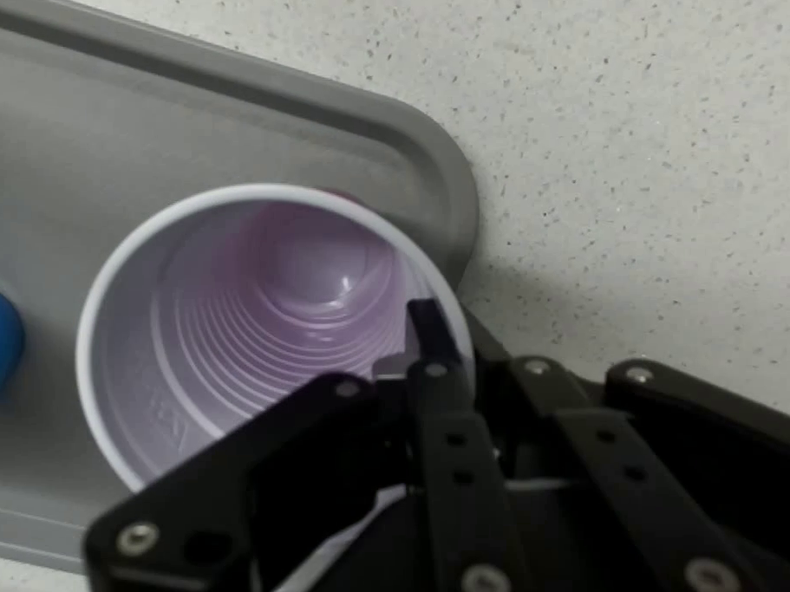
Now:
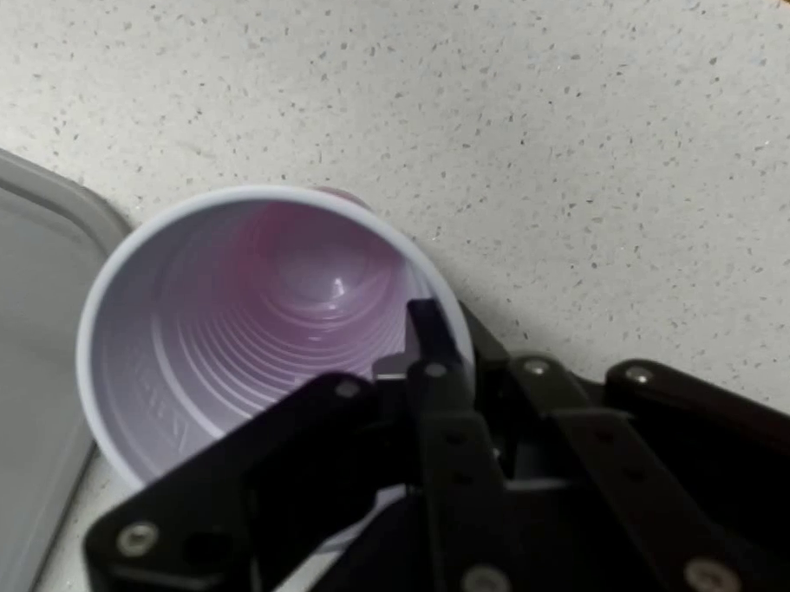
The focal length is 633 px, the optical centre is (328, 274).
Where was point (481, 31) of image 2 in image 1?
out of view
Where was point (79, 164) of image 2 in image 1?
[392, 84]
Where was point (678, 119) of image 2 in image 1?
out of view
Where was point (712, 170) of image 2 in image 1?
out of view
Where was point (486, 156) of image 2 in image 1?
out of view
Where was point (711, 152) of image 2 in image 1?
out of view
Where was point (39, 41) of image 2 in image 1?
out of view
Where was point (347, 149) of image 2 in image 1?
[674, 18]
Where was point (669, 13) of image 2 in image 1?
out of view
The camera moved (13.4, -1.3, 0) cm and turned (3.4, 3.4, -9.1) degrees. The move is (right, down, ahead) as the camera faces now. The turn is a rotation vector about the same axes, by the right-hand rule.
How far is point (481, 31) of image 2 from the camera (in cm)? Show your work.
Same point in image 1: out of view, so can't triangulate
Depth by eye ≈ 26.3 cm
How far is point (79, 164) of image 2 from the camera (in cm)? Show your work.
Same point in image 1: (392, 84)
Lens distortion: small
Without the rotation = (392, 84) rotated by (-3.4, -3.4, 9.1) degrees = (379, 134)
Shift in x = 379 − 79 = 300 px
Pixels from centre = 379 − 328 = 51 px
Depth = (focal length × move right − pixels from centre × move ahead) ÷ shift = (633 × 13.4 − 51 × 0) ÷ 300 = (8482.2 − 0) ÷ 300 = 8482.2 ÷ 300 = 28.3 cm
